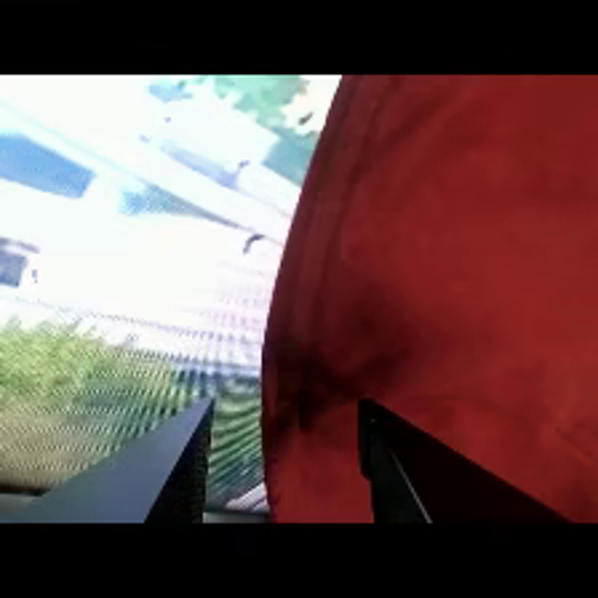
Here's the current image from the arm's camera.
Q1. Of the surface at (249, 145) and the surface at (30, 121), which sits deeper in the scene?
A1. surface at (249, 145)

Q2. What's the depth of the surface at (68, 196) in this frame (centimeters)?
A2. 13.8

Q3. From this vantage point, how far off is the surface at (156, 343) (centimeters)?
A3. 17.0

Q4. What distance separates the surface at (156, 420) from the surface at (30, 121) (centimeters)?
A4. 9.1

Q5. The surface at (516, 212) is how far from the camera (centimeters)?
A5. 18.6

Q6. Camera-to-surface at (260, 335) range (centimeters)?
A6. 18.4

